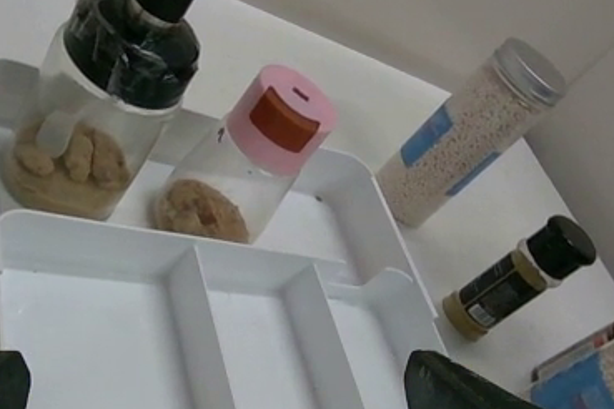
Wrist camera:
I want to know how far the small dark bottle at pixel (558, 250) is from the camera. (Unit: inches) A rough figure will do. Format: JSON
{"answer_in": 17}

What would a ruler say the small dark bottle at pixel (558, 250) is, lengthwise, in inches? A rough figure will do. Format: JSON
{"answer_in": 4}

width check, the small dark bottle at pixel (558, 250) vs 2 inches: is it wider
Format: JSON
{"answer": false}

